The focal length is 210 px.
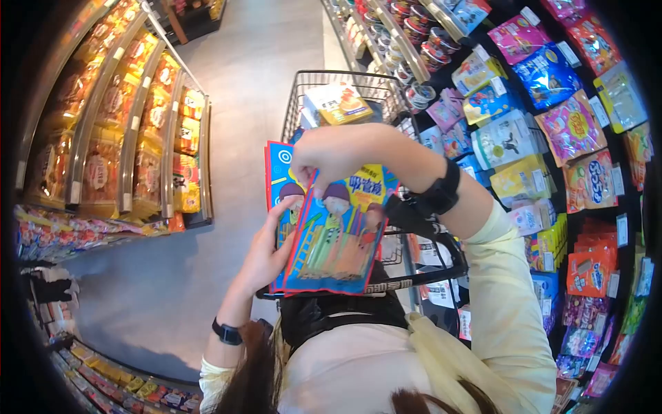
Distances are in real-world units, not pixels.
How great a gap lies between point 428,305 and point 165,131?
195.0 centimetres

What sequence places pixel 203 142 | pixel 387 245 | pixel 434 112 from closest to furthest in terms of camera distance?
1. pixel 387 245
2. pixel 434 112
3. pixel 203 142

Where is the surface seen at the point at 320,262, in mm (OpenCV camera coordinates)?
(-26, 83, 322)

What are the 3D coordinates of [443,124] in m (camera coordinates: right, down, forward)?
(0.576, -0.459, 0.986)

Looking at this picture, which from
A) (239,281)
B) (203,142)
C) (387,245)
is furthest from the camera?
(203,142)

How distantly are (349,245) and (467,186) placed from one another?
0.203 metres

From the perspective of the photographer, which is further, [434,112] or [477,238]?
[434,112]

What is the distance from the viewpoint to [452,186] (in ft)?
0.672

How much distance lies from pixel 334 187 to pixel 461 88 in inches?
31.41

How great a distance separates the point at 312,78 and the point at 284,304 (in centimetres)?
107.7

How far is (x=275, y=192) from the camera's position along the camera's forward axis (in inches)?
13.31

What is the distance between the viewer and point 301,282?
0.316m

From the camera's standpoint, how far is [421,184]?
0.708ft

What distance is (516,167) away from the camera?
0.547 m

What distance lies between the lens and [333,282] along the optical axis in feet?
1.135

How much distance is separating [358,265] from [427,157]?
8.88 inches

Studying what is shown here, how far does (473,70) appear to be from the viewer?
58.1cm

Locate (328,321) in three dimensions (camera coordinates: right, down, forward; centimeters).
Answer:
(-1.8, 21.4, 36.1)

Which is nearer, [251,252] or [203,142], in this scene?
[251,252]

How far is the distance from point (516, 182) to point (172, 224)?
5.579 ft

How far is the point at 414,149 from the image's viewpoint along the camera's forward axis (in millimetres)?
205

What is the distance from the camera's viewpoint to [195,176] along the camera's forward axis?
1159mm

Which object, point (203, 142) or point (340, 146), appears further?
point (203, 142)
